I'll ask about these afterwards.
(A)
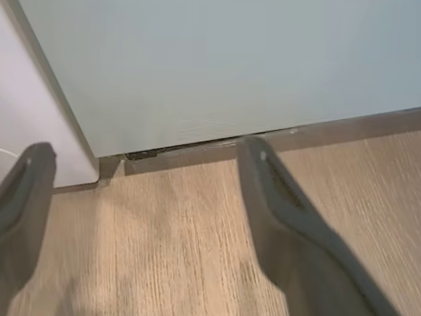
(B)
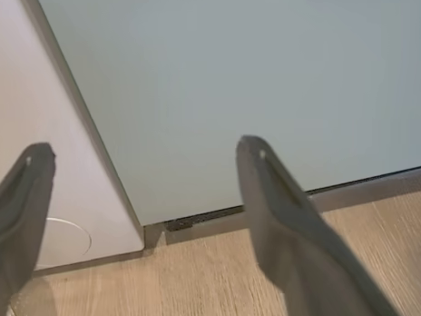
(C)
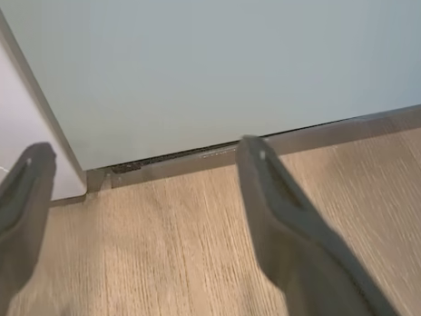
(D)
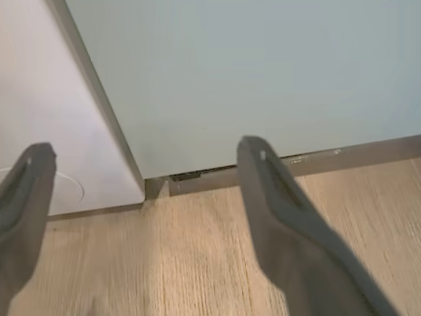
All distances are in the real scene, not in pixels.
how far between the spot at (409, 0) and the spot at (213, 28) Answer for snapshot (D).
around 5.1 inches

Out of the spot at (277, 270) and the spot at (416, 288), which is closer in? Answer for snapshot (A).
the spot at (277, 270)

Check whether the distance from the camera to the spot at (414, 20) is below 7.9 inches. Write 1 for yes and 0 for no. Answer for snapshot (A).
0

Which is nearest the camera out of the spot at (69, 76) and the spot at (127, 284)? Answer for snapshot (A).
the spot at (69, 76)

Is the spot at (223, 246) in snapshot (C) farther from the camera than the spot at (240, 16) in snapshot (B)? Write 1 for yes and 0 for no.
1

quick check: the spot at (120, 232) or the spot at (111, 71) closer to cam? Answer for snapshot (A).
the spot at (111, 71)

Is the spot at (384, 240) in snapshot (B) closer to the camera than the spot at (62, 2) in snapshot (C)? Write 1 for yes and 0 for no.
0

